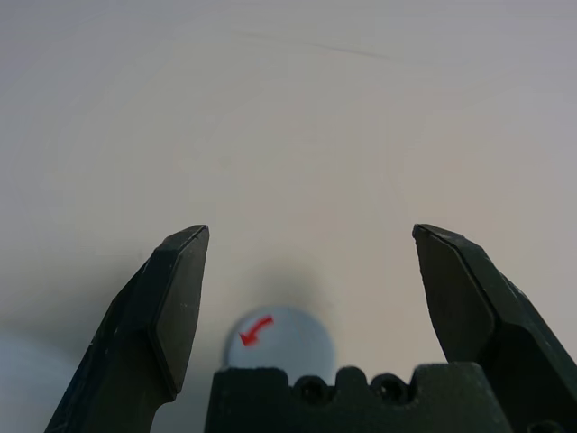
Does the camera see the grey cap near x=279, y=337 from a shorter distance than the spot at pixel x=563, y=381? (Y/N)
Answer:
N.
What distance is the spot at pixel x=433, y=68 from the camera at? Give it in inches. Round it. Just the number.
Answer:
14
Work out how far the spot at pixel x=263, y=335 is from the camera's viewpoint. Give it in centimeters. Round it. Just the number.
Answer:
17
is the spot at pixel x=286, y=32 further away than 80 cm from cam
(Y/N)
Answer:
N.
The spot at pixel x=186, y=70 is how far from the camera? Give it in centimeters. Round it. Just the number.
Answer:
33
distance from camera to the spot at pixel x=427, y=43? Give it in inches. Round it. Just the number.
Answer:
15
